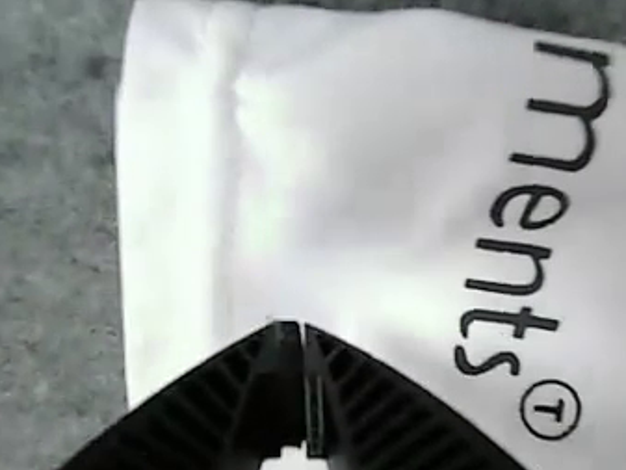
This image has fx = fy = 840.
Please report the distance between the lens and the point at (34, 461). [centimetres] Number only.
16.8
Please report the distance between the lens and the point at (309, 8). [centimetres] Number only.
13.5
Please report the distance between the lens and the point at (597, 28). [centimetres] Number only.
13.3
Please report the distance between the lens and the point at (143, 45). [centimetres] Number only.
13.6
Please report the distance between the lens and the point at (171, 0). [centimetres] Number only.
13.3
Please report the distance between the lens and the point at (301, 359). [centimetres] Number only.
12.0
